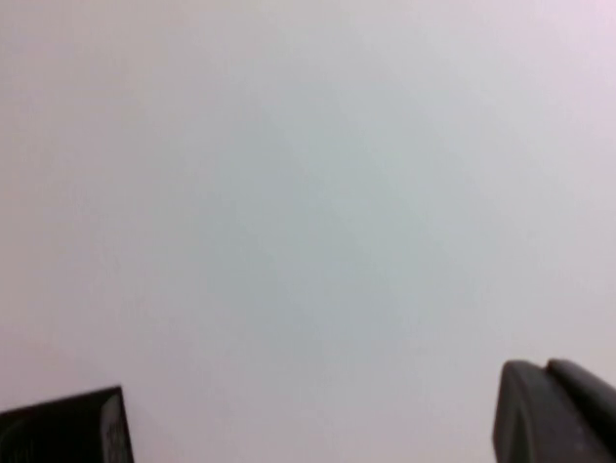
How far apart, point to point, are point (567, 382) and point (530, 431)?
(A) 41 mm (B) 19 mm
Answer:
B
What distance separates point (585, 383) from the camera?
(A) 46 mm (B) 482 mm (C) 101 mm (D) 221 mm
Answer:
C
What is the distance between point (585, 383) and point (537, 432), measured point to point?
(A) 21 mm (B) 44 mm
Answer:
A
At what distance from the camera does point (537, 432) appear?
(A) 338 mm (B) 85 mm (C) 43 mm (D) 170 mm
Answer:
B
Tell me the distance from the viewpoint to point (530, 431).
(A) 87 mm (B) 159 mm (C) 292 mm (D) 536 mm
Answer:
A
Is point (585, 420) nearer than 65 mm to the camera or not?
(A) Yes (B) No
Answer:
B
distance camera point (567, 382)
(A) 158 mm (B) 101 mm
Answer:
B
